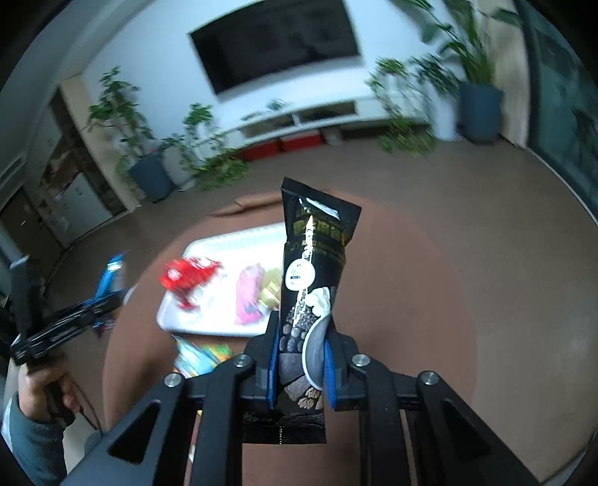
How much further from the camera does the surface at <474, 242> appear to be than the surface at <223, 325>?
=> 22.6 inches
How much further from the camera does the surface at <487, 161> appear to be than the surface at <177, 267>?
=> 38.2 inches
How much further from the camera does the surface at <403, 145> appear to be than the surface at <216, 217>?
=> 41.5 inches
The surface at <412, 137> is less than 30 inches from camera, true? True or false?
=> false
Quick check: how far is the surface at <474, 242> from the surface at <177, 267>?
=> 46.9 inches
